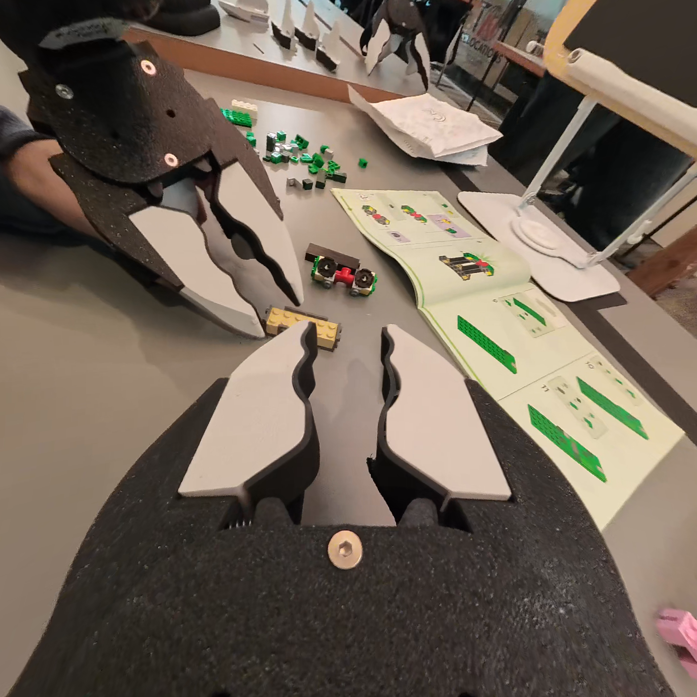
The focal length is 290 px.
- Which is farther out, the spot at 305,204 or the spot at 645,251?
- the spot at 645,251
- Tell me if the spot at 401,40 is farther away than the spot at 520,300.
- yes
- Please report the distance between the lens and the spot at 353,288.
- 241 mm
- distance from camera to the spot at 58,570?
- 117 mm
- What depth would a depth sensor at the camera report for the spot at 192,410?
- 81 mm
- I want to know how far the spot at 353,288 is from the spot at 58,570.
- 222 mm
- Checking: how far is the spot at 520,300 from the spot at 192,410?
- 337 mm
